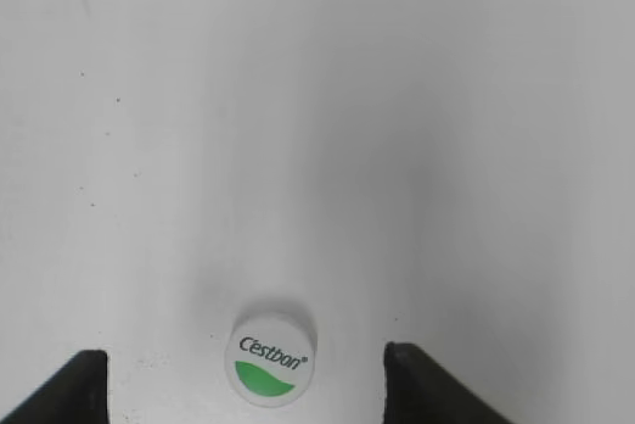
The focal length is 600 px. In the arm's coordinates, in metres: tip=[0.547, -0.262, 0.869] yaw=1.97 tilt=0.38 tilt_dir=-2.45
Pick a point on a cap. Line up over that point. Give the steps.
Cap: at (273, 358)
Where the gripper would land: (267, 333)
Offset right in the picture ≈ 0.002 m
Offset up in the picture ≈ -0.008 m
Picture right, in the arm's axes = (cos(yaw), sin(yaw)) = (cos(1.97), sin(1.97)) = (-0.389, 0.921)
Picture up, in the arm's axes = (-sin(yaw), cos(yaw)) = (-0.921, -0.389)
Move = offset right * picture right + offset up * picture up = 0.002 * (-0.389, 0.921) + (-0.008) * (-0.921, -0.389) = (0.007, 0.005) m
Goal = tip + move = (0.547, -0.262) + (0.007, 0.005) = (0.554, -0.257) m
Distance to move = sqrt(0.007^2 + 0.005^2) = 0.009 m
Lined up before the move (within 0.02 m)? 0.009 < 0.02, so yes
